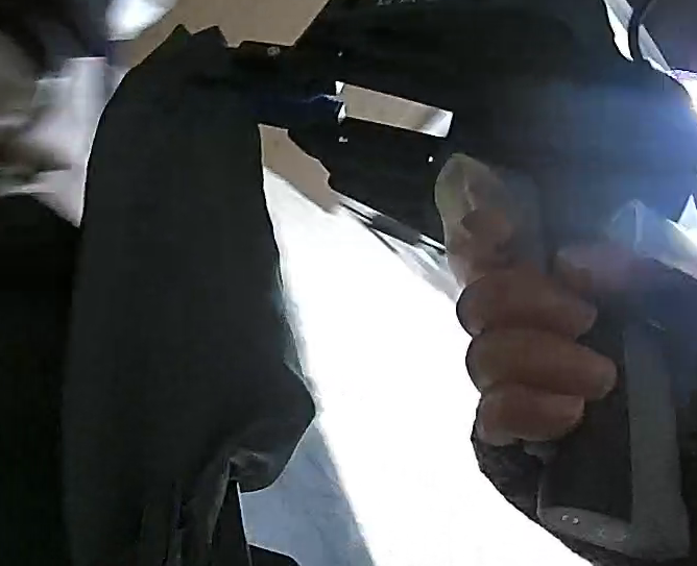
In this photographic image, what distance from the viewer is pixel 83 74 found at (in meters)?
0.347

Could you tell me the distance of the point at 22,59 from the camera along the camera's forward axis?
0.305m

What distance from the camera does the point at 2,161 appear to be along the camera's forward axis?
0.321m

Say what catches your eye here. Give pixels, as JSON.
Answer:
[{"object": "grey shirt", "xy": [174, 291]}]

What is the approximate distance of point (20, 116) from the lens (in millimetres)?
313

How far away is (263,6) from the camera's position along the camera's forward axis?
1.984ft
